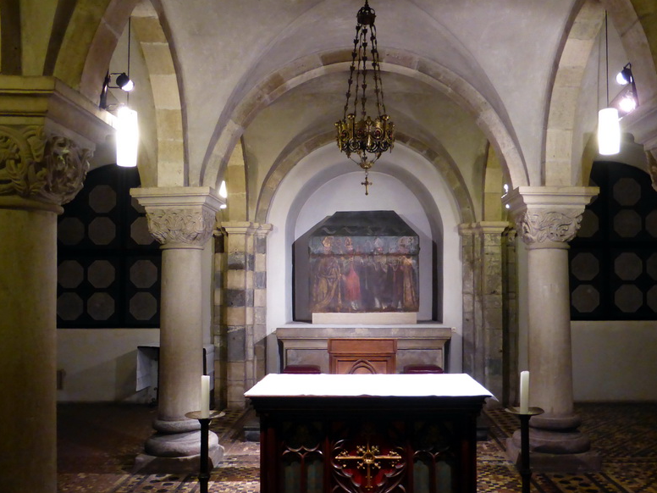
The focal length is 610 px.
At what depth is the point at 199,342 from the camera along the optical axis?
6.29 metres

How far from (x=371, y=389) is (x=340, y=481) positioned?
670mm

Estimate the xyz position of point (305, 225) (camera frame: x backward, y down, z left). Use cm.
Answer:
(-1213, -41, 45)

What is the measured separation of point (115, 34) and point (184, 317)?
3288mm

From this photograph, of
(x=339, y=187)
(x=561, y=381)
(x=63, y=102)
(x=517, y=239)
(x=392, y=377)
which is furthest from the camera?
(x=339, y=187)

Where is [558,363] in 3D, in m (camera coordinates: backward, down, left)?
(-5.95, 1.18, -2.31)

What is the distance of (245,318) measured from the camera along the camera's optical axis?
386 inches

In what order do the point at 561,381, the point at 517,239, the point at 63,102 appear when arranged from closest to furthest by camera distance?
the point at 63,102 < the point at 561,381 < the point at 517,239

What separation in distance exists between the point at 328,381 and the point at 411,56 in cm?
392

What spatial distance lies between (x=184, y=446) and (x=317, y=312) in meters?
4.69

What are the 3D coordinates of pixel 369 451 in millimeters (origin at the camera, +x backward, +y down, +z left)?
(-4216, 1437, -289)

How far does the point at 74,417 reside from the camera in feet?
29.7

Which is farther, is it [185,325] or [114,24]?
[185,325]

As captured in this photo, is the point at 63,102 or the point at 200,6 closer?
the point at 63,102

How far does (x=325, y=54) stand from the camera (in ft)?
22.5

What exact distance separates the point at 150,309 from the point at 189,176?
5131 mm

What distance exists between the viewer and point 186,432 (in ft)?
20.2

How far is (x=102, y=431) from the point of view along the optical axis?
8045mm

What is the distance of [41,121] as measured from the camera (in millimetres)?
3031

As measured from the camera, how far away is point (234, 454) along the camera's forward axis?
674 centimetres

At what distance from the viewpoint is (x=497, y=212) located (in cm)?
969

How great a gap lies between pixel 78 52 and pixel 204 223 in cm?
305

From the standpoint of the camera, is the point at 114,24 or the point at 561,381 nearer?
the point at 114,24
